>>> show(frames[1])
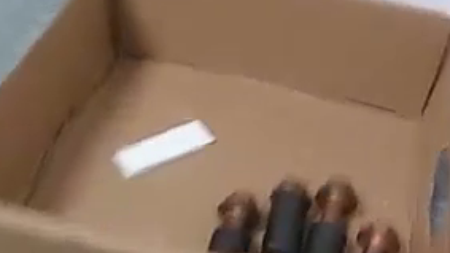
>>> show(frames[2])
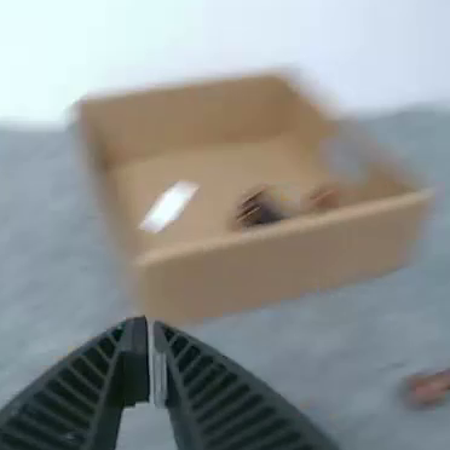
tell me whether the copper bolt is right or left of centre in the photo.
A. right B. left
A. right

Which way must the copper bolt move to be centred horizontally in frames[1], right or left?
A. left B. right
A. left

